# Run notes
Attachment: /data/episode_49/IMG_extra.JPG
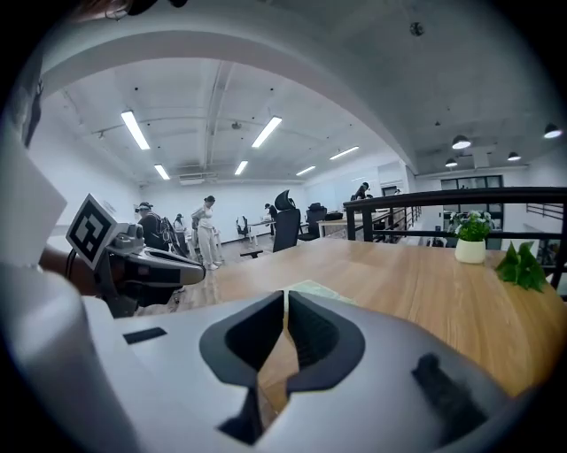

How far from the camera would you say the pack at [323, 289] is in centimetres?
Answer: ~26.2 centimetres
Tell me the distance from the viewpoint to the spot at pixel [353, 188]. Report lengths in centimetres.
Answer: ~509.3 centimetres
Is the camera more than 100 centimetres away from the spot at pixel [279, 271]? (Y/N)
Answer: N
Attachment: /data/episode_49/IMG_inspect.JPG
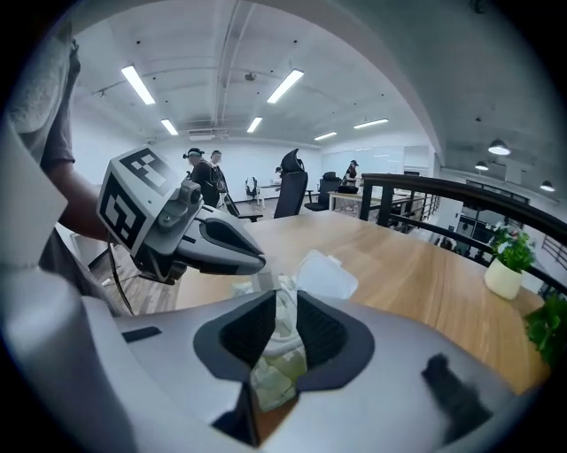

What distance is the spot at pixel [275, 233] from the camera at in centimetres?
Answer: ~54.2 centimetres
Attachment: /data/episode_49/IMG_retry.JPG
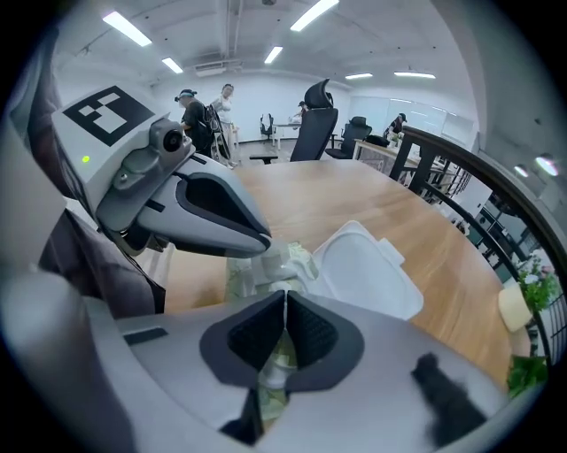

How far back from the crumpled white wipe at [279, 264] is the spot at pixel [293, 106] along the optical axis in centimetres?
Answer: ~397.5 centimetres
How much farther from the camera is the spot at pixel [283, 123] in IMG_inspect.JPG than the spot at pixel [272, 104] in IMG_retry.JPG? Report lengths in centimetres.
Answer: 87.3 centimetres
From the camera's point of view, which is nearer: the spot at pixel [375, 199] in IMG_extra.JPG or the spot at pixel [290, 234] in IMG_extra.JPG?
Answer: the spot at pixel [375, 199] in IMG_extra.JPG
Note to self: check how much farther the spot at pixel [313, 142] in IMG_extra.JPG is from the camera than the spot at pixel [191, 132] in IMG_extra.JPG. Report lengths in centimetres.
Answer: ~208.7 centimetres
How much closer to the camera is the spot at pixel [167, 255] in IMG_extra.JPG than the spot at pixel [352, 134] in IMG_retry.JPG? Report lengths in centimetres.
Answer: 185.7 centimetres
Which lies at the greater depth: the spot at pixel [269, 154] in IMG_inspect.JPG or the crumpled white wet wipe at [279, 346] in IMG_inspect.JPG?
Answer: the spot at pixel [269, 154] in IMG_inspect.JPG
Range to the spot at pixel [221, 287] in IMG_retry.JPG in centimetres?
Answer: ~17.2 centimetres
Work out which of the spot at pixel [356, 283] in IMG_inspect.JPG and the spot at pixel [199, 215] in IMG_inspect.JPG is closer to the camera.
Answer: the spot at pixel [356, 283] in IMG_inspect.JPG
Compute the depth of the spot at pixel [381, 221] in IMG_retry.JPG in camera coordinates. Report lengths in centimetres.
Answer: ~28.8 centimetres
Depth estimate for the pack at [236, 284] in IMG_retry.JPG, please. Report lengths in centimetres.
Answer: ~13.0 centimetres
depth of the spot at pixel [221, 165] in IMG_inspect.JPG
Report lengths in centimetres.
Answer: ~485.8 centimetres
